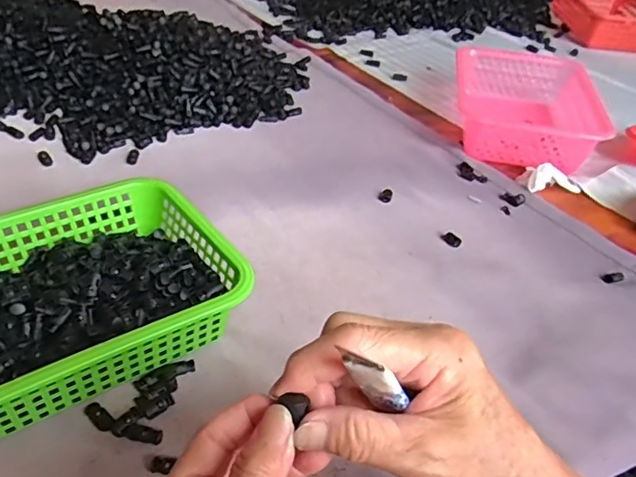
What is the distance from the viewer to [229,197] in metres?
0.73

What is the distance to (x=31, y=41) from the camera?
1.00 meters

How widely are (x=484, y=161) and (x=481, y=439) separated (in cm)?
71.4

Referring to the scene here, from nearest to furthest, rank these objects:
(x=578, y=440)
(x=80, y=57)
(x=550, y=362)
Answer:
1. (x=578, y=440)
2. (x=550, y=362)
3. (x=80, y=57)

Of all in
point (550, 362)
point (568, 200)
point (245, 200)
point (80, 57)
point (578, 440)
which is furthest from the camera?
point (80, 57)

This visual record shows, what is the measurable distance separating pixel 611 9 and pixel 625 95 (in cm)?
68.9

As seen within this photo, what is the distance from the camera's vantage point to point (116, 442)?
419 millimetres

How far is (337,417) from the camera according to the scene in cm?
21.7

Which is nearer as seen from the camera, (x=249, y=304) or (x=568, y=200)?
(x=249, y=304)

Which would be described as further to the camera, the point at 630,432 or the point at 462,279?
the point at 462,279

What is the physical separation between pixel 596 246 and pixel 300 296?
400 millimetres

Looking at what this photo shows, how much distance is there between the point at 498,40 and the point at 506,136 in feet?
2.34

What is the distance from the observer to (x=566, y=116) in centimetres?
99.2

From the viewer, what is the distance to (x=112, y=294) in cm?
46.6

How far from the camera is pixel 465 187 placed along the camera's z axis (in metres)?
0.81

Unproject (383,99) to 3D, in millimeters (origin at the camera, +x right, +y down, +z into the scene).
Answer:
(117, -238, 1036)

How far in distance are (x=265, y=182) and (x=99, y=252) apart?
0.981 ft

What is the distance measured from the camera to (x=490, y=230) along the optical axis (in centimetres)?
71.6

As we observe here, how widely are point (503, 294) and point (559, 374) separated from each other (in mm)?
113

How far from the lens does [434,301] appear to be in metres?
0.58

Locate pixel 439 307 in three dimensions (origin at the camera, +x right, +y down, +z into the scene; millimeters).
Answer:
(128, 76, 575)

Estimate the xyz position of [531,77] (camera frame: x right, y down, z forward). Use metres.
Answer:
(0.396, -0.288, 1.089)
